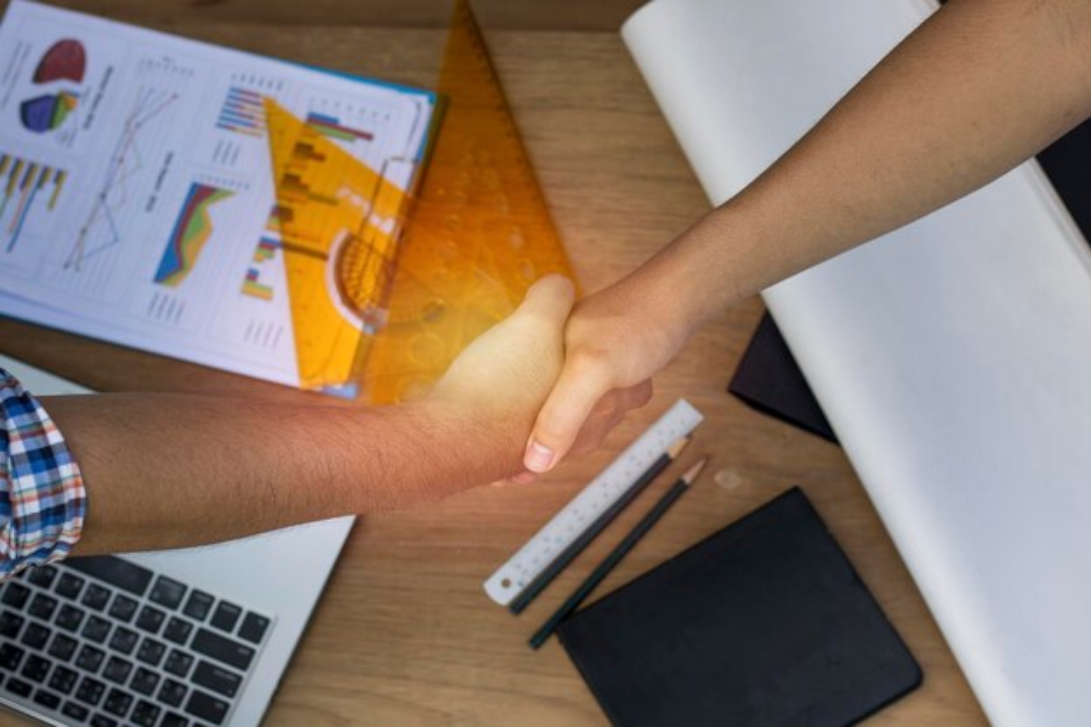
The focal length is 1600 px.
distance camera the spot at (1029,363)
(A) 823 millimetres (B) 565 millimetres

(A) 823 millimetres

How far off is the black pencil at (617,553) from whoever took this picture?
(A) 309 millimetres (B) 1600 millimetres (C) 535 millimetres (D) 925 millimetres

(D) 925 millimetres

Find out if the spot at (952,354) is farther than 1300 millimetres from the camera
(A) Yes (B) No

(B) No

